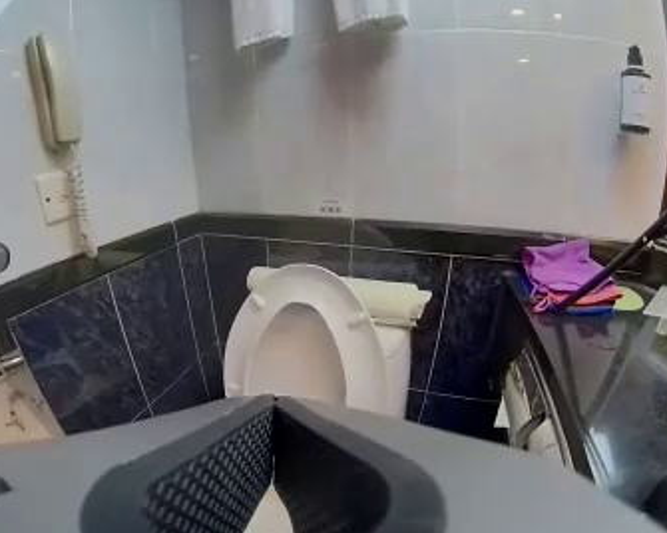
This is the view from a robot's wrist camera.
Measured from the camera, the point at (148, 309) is 0.68 meters away.
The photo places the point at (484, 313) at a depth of 0.70 meters.
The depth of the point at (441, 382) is 0.80 meters.
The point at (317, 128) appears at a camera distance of 0.64 meters.
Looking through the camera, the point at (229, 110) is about 0.68 meters away.
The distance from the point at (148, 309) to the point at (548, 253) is 0.93 meters.
